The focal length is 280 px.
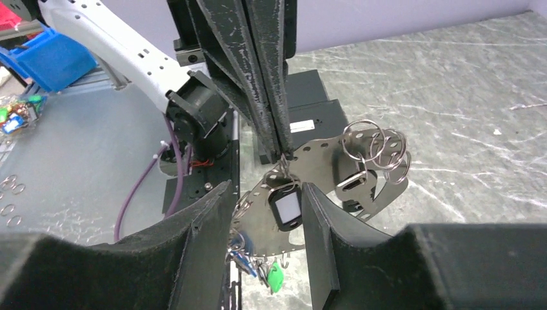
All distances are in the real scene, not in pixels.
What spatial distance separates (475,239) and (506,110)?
58.9cm

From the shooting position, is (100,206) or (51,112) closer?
(100,206)

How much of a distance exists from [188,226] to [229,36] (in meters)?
0.086

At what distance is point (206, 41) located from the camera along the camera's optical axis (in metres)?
0.156

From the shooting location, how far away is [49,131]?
61.9cm

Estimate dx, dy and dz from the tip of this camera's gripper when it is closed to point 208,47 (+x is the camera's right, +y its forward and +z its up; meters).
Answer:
(-0.034, 0.009, 0.079)

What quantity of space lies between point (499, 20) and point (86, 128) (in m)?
0.966

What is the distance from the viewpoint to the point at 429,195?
40.7cm

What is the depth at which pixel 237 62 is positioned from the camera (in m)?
0.129

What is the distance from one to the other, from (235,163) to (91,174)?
0.921 ft

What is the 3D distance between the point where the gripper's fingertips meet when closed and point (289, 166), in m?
0.017

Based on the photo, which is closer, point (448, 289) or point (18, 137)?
point (448, 289)

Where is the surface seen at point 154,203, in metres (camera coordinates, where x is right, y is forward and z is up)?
(-0.206, 0.462, -0.082)

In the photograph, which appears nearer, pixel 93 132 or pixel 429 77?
pixel 429 77

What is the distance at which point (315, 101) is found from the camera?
52.5 cm

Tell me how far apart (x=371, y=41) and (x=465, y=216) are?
452 millimetres

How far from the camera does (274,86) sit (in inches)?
5.18

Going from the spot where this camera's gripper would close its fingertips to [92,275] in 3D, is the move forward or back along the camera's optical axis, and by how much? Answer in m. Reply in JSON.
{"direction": "back", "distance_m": 0.108}

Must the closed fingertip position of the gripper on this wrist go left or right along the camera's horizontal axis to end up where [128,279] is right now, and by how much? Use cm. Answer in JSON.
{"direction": "left", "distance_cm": 2.1}

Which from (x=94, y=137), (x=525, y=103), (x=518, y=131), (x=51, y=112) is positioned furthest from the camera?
(x=51, y=112)

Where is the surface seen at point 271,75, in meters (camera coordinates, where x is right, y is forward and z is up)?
(-0.003, 0.131, 0.037)

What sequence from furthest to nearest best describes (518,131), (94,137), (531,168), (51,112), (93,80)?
(93,80)
(51,112)
(94,137)
(518,131)
(531,168)

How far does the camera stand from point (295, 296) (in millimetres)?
351

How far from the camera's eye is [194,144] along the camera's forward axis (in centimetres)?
45.5

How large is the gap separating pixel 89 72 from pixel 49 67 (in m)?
0.089

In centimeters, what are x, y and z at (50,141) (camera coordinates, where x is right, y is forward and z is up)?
(-49.3, 59.8, 2.7)

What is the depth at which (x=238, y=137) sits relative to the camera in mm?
528
